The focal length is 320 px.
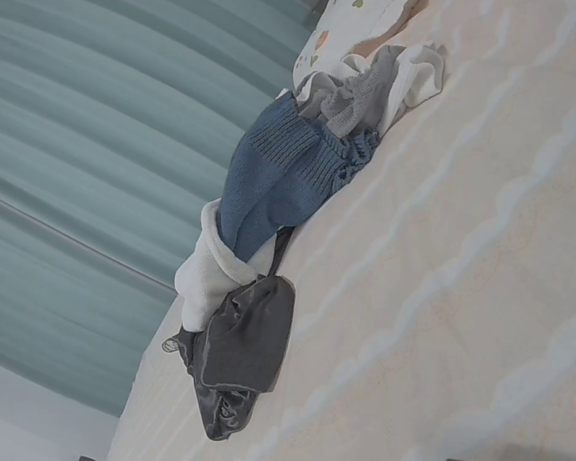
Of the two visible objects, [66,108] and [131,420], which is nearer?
[131,420]

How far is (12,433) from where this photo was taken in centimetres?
174.0

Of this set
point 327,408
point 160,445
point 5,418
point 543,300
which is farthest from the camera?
point 5,418

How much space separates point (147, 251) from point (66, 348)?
1140 mm

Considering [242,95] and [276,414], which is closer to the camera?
[276,414]

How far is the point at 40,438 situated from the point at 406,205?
304.0 centimetres

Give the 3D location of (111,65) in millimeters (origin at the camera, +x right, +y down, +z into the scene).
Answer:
(-806, -813, 1362)

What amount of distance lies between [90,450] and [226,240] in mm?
2818

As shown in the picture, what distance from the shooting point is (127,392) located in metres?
2.207

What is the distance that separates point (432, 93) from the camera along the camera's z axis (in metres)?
0.286

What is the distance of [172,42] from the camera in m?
1.363

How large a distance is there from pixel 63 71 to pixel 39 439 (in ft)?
8.521

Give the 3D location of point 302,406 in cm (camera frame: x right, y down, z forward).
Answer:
(1.1, 12.1, 19.9)

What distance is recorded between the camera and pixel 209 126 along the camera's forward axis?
1.537 meters

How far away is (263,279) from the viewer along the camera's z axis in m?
0.376

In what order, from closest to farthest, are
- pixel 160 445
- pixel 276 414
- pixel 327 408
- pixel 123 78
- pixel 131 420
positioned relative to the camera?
pixel 327 408 < pixel 276 414 < pixel 160 445 < pixel 131 420 < pixel 123 78

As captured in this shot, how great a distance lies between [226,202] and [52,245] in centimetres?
186.1

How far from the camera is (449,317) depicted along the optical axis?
14.3cm

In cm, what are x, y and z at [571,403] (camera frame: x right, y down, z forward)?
(9.6, 5.1, 7.4)

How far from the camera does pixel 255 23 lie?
4.504ft

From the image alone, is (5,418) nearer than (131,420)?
No

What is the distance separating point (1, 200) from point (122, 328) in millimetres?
1129

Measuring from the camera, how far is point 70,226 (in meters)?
1.648
